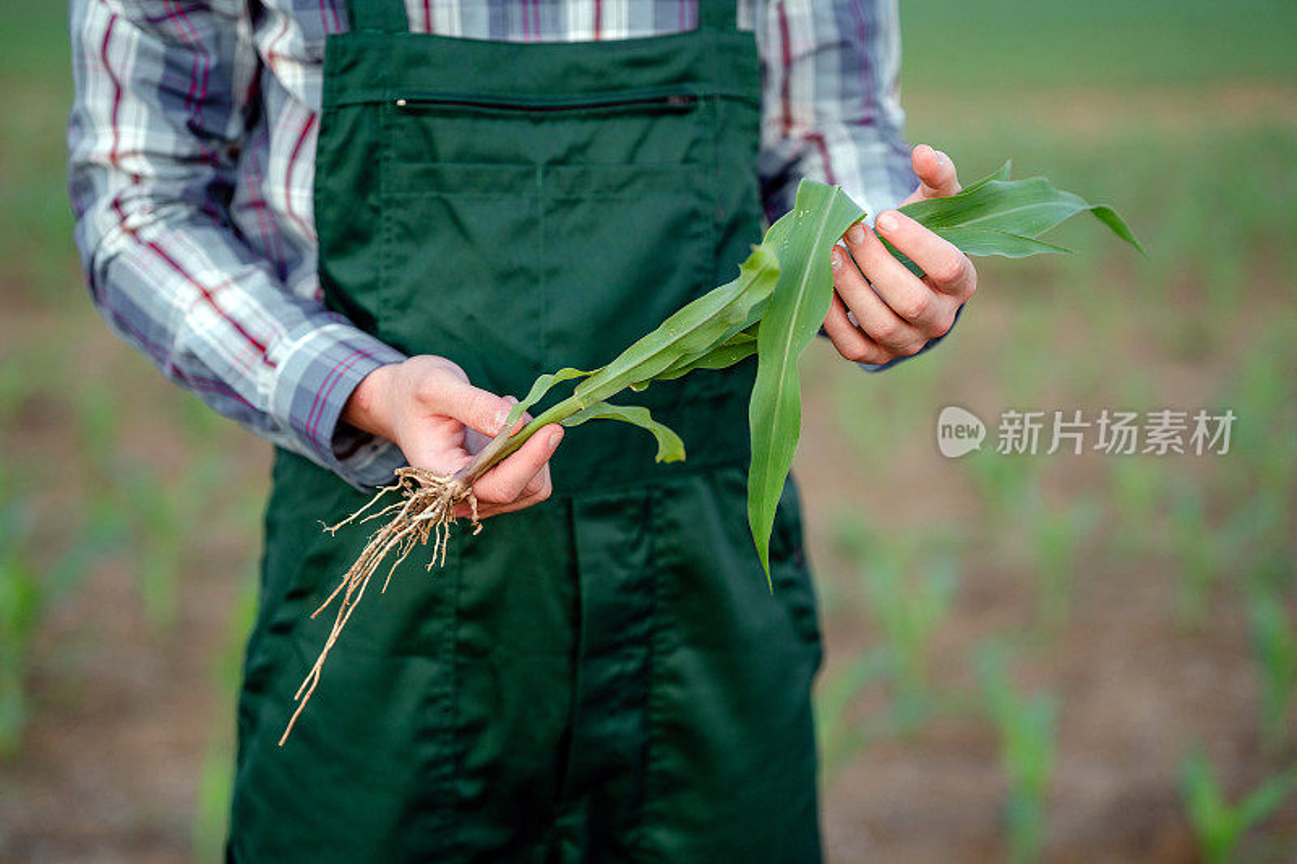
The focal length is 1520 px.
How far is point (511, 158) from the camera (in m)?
0.912
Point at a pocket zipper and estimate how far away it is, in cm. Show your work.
Location: (552, 106)
Endpoints: (393, 102), (697, 99)
Size in pixels = √((697 − 393)² + (102 − 99)²) = 304 px
Real size ≈ 18.7 cm
Distance = focal length × real size ÷ size in pixels = 1520 × 18.7 ÷ 304 = 93.5 cm
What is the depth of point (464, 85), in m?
0.906
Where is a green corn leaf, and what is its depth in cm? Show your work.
Location: (790, 342)
Endpoints: (767, 582), (822, 183)
Size in pixels = √((822 − 767)² + (582 − 183)²) = 403 px
Real size ≈ 22.7 cm
Distance = focal length × real size ÷ size in pixels = 1520 × 22.7 ÷ 403 = 85.6 cm
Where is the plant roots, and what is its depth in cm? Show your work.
Location: (399, 538)
Endpoints: (279, 743), (445, 477)
Size in pixels = √((445 − 279)² + (743 − 477)²) = 314 px
Real size ≈ 18.0 cm
Distance = focal length × real size ÷ size in pixels = 1520 × 18.0 ÷ 314 = 87.1 cm
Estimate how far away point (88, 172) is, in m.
0.936
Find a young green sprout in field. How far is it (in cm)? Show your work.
Location: (715, 339)
Endpoints: (281, 741), (1040, 177)
Size in pixels = √((1040 − 281)² + (741 − 177)²) = 946 px
Real size ≈ 53.5 cm
Distance = focal length × real size ÷ size in pixels = 1520 × 53.5 ÷ 946 = 86.0 cm
